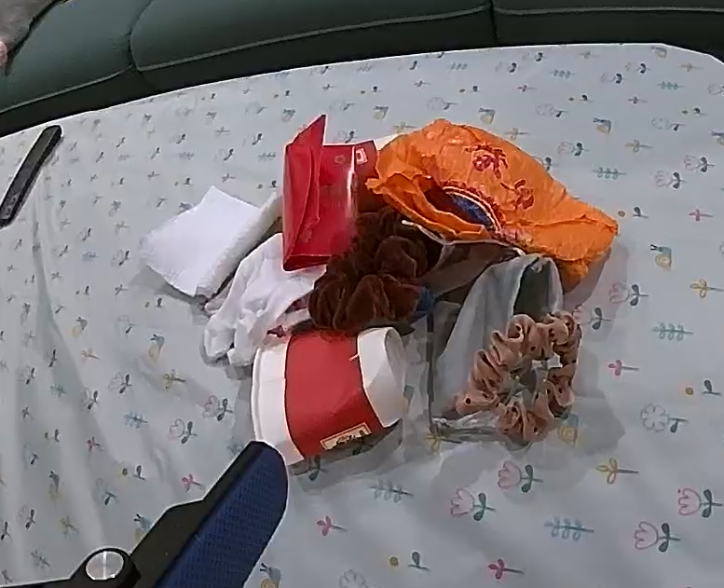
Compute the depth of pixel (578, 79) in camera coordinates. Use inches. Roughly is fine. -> 18 inches.
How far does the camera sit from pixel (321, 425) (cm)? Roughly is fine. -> 30 centimeters.
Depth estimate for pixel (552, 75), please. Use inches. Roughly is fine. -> 18 inches.
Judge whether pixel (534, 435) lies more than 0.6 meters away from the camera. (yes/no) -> No.
